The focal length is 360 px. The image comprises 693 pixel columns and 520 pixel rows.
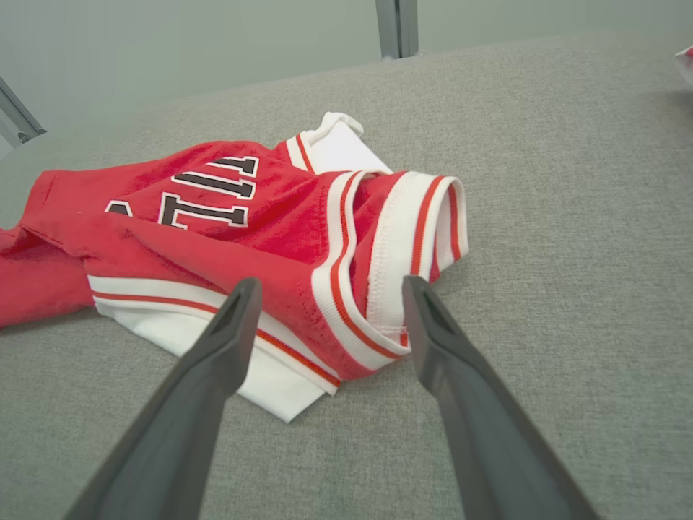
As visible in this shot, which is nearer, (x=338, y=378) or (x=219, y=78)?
(x=338, y=378)

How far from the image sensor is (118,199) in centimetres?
23.1

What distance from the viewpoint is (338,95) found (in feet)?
1.16

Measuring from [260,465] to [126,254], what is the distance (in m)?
0.14

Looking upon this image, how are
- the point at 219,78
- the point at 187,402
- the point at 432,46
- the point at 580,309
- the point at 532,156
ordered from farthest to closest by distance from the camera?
the point at 219,78, the point at 432,46, the point at 532,156, the point at 580,309, the point at 187,402

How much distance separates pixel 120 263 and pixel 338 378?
0.470 ft

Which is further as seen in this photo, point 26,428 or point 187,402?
point 26,428

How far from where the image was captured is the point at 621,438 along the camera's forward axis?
145 mm

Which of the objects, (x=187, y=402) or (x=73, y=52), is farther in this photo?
(x=73, y=52)

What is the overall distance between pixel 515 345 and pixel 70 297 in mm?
264

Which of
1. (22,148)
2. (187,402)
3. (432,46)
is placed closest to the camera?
(187,402)

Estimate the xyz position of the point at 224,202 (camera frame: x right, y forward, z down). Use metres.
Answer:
(-0.077, 0.217, -0.036)

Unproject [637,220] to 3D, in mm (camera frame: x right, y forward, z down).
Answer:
(156, 198, -21)

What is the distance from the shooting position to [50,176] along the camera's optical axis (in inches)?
13.04

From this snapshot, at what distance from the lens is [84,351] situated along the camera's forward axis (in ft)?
0.69

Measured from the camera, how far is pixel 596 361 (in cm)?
16.1

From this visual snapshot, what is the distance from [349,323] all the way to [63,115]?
1.17 meters

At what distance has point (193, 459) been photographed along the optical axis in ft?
0.20

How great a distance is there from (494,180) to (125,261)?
231 millimetres

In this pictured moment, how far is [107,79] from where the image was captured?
814 mm

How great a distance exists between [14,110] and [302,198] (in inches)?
44.51

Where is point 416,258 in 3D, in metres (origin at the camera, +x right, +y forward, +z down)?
(0.028, 0.147, -0.001)

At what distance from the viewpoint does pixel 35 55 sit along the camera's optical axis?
77.3 centimetres
